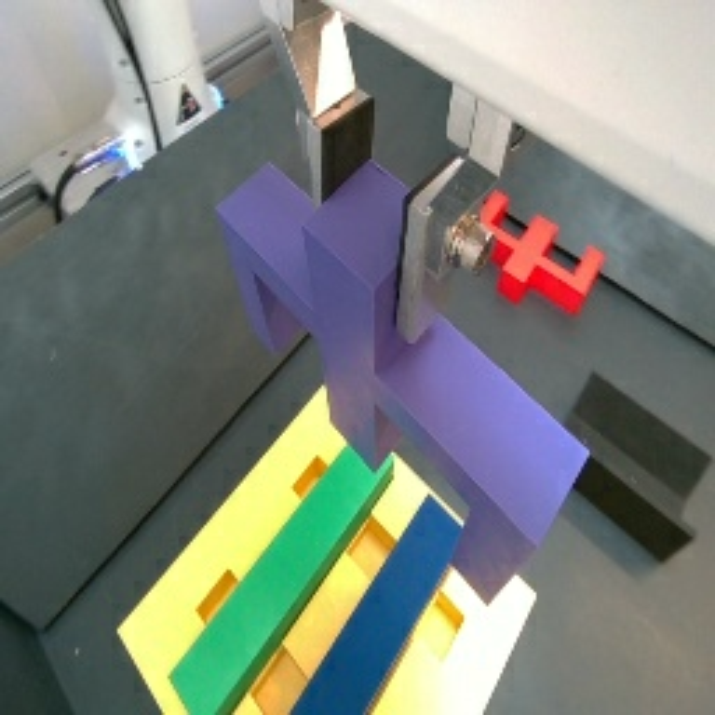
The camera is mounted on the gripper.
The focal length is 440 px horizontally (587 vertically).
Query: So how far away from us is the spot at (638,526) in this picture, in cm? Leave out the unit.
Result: 39.9
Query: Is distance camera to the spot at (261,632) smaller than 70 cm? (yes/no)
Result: yes
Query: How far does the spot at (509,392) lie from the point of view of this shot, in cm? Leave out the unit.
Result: 15.4
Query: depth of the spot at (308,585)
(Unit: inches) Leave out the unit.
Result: 12.9
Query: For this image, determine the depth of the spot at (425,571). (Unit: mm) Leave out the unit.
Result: 322
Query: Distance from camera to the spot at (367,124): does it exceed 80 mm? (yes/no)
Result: yes
